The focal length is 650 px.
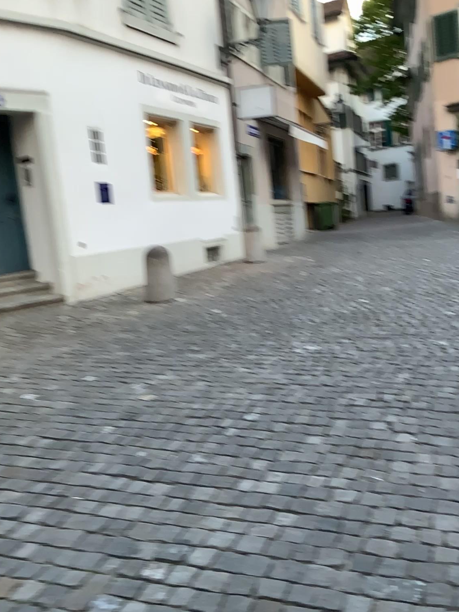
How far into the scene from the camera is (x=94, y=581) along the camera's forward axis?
223cm

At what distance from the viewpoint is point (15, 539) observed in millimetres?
2540

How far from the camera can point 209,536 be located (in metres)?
2.44

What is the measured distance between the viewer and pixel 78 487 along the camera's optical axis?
2.93 meters

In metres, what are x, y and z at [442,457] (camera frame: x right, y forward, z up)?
(0.98, 2.97, -0.70)

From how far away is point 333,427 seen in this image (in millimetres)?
3432

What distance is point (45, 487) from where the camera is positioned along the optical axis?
295cm

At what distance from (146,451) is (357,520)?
4.08 ft

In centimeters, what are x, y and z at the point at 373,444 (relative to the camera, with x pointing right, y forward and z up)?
(70, 316, -68)

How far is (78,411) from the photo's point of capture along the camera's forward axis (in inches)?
156

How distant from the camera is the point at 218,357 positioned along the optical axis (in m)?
4.96

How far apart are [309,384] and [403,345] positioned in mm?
1046

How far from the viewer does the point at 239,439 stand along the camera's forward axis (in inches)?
133

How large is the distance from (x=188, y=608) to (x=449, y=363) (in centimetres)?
285

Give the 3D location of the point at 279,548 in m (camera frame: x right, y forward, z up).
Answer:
(0.18, 2.33, -0.88)
